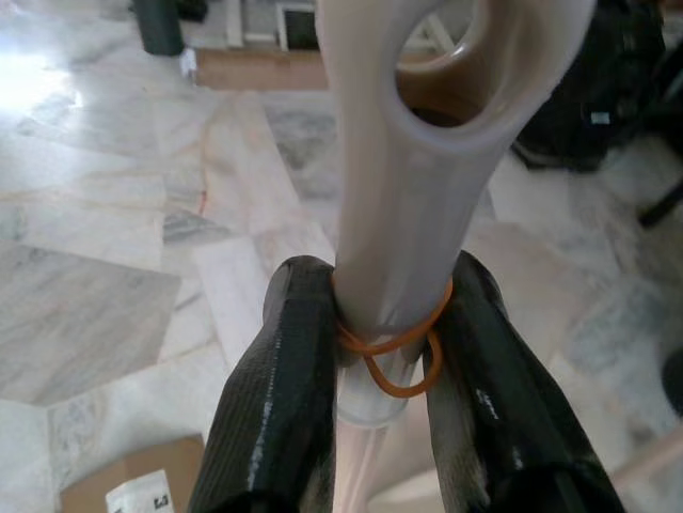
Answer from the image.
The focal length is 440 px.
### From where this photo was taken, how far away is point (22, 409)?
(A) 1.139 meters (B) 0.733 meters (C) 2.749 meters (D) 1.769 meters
B

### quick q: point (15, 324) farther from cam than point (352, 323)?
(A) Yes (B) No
A

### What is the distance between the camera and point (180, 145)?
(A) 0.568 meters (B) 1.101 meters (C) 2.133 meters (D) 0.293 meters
B

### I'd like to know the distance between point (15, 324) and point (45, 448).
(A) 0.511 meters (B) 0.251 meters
B

